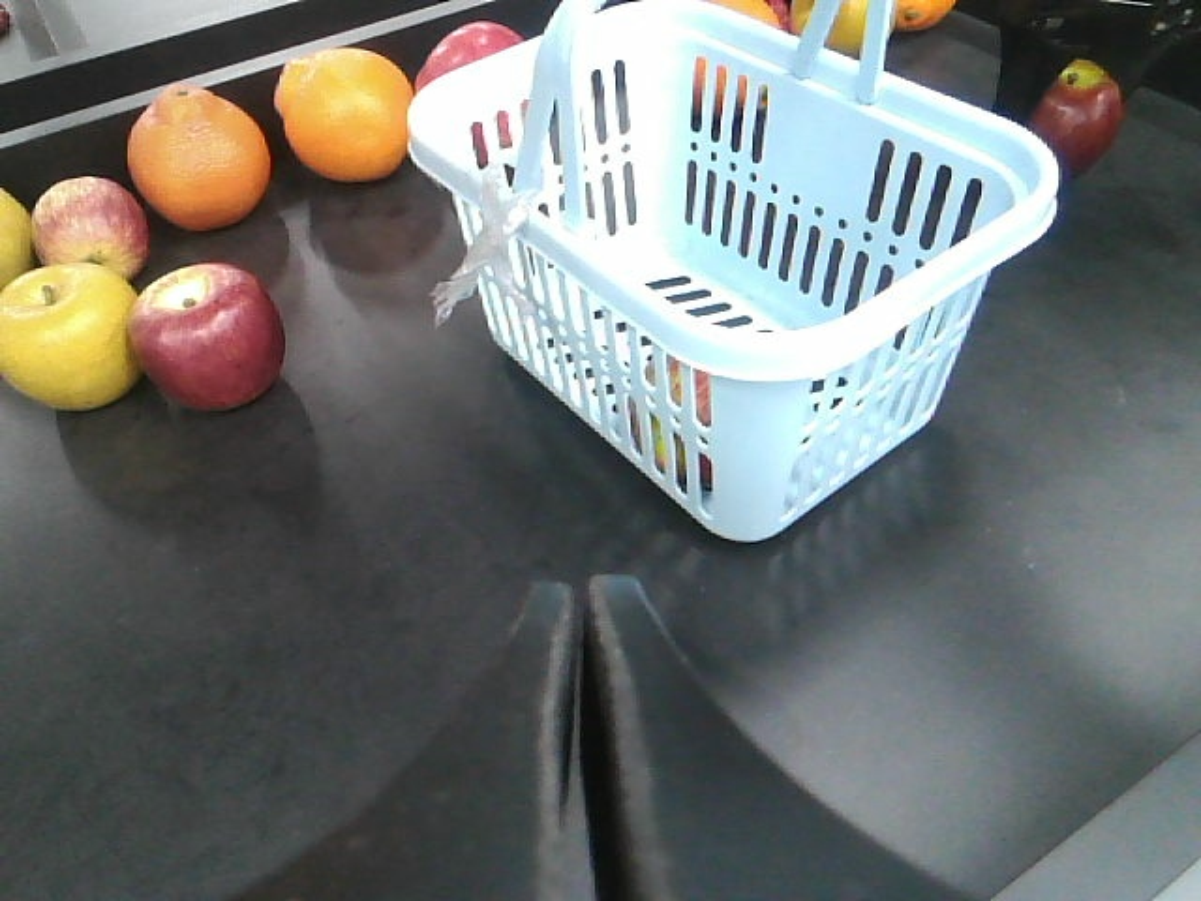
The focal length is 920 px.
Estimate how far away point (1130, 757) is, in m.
0.36
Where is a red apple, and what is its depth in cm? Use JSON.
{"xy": [207, 327], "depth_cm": 49.9}
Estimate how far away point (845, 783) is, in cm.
36.5
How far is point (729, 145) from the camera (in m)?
0.54
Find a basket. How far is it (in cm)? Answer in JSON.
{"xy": [736, 233], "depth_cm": 56.2}
